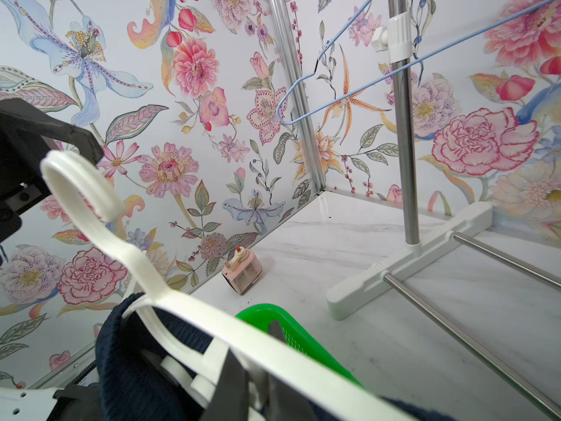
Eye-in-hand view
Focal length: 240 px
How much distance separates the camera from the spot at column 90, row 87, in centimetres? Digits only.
45.5
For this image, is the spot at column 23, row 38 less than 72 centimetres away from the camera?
Yep
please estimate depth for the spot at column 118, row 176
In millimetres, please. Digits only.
525
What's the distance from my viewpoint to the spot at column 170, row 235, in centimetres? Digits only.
63.4
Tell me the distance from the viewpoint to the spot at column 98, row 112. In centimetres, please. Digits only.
47.3
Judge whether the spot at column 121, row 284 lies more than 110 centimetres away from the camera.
Nope
